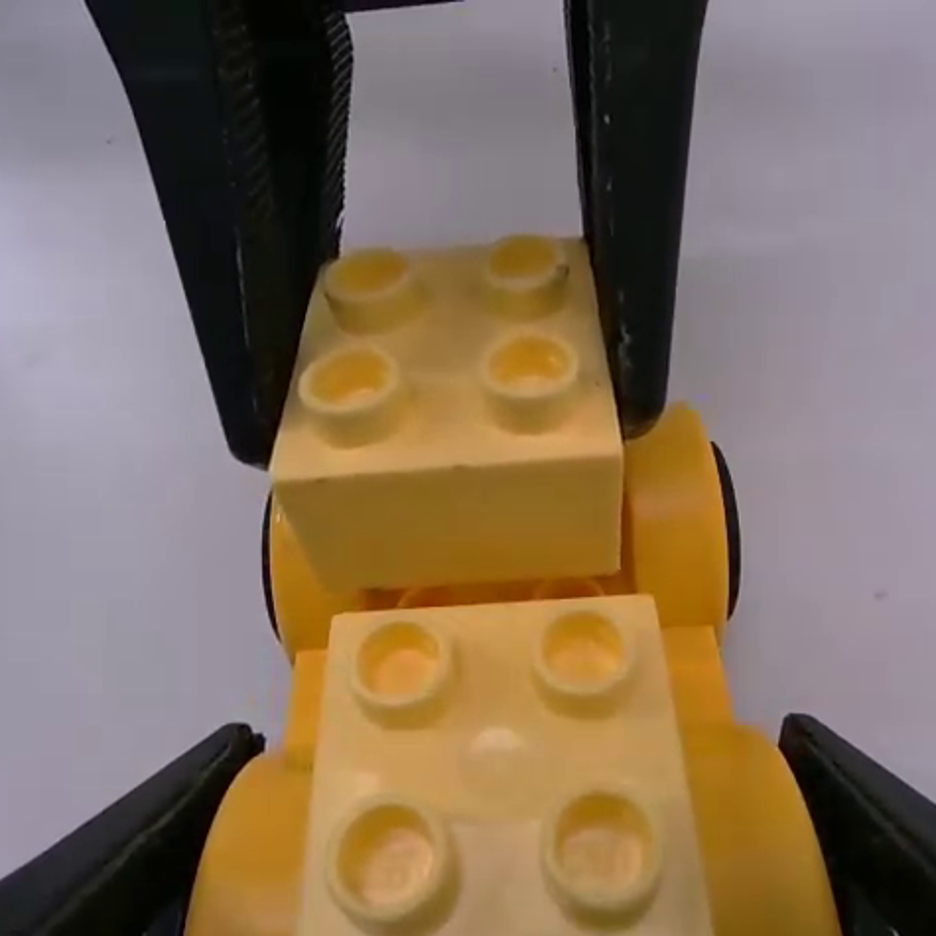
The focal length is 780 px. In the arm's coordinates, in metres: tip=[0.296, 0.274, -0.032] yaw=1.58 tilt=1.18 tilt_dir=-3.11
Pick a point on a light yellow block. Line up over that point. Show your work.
Light yellow block: at (448, 454)
Going straight down, the gripper lands at: (520, 765)
Gap right in the picture ≈ -0.005 m
Gap up in the picture ≈ 0.013 m
Picture right, in the arm's axes = (cos(yaw), sin(yaw)) = (cos(1.58), sin(1.58)) = (-0.009, 1.000)
Picture up, in the arm's axes = (-sin(yaw), cos(yaw)) = (-1.000, -0.009)
Move = gap right × picture right + gap up × picture up = -0.005 × (-0.009, 1.000) + 0.013 × (-1.000, -0.009) = (-0.013, -0.005) m
Target = tip + move = (0.296, 0.274) + (-0.013, -0.005) = (0.283, 0.269) m
Distance to move = √((-0.013)² + (-0.005)²) = 0.014 m
Lined up to begin with (within 0.02 m)? 0.014 < 0.02, so yes
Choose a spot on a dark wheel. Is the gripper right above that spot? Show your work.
Dark wheel: at (724, 473)
Going straight down, the gripper lands at: (520, 765)
Gap right in the picture ≈ 0.028 m
Gap up in the picture ≈ 0.034 m
Picture right, in the arm's axes = (cos(yaw), sin(yaw)) = (cos(1.58), sin(1.58)) = (-0.009, 1.000)
Picture up, in the arm's axes = (-sin(yaw), cos(yaw)) = (-1.000, -0.009)
Move = gap right × picture right + gap up × picture up = 0.028 × (-0.009, 1.000) + 0.034 × (-1.000, -0.009) = (-0.034, 0.028) m
Target = tip + move = (0.296, 0.274) + (-0.034, 0.028) = (0.262, 0.302) m
Distance to move = √((-0.034)² + 0.028²) = 0.044 m
Lined up (within 0.02 m)? 0.044 ≥ 0.02, so no
